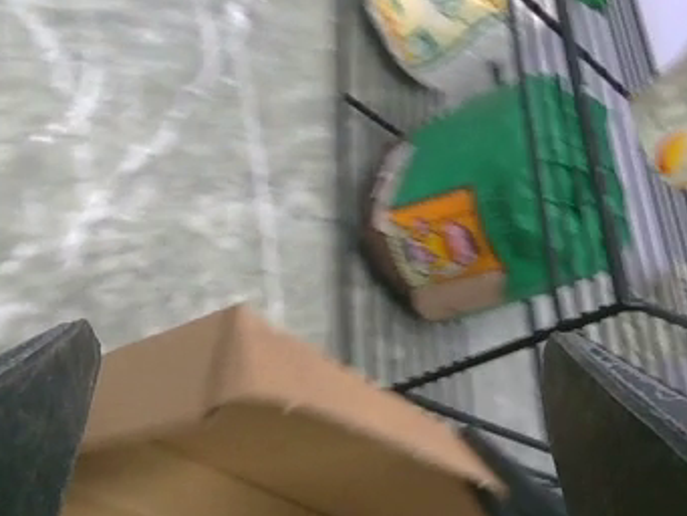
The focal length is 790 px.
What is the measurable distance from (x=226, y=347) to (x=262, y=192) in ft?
0.77

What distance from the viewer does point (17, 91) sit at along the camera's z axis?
342 millimetres

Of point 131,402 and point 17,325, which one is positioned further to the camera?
point 17,325

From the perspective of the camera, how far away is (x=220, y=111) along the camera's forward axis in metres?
0.43

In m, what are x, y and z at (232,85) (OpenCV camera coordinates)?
(-0.063, -0.098, 0.446)

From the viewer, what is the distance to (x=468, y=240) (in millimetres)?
408

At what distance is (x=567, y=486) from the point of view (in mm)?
132

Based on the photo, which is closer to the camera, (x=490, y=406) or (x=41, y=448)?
(x=41, y=448)

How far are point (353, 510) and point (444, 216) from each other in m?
0.15

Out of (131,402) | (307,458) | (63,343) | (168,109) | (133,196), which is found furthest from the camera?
(168,109)

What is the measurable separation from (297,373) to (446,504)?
127 mm

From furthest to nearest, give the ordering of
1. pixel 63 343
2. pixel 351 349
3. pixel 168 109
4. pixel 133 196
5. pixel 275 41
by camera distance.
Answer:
pixel 275 41, pixel 351 349, pixel 168 109, pixel 133 196, pixel 63 343

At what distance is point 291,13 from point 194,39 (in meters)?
0.10

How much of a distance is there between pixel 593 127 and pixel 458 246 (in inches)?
3.86

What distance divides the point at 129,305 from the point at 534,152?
19.4cm

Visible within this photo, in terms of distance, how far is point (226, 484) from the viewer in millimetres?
340

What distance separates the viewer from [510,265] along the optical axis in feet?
1.33

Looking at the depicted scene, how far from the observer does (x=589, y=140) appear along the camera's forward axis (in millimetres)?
411

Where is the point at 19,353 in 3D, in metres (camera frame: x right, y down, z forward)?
(-0.051, 0.015, 0.123)

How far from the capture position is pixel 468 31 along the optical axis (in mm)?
521

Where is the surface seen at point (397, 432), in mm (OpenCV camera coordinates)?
(16, 50, 226)

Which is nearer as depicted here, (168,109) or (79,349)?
(79,349)

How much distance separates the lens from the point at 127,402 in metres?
0.23
